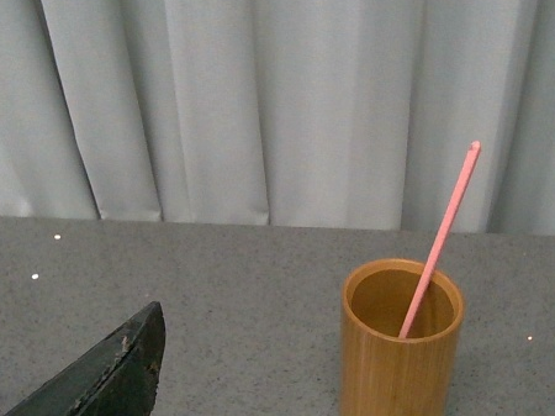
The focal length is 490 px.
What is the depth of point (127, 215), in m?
0.639
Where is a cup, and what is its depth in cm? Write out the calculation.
Location: (394, 378)
Endpoints: (342, 359), (453, 360)
Size in the image = sqrt((453 - 342)**2 + (360 - 359)**2) = 111 px
Actual size ~ 7.4 cm
Distance = focal length * actual size / size in the image = 490 * 7.4 / 111 = 32.7 cm
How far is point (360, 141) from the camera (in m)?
0.564
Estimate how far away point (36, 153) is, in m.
0.598
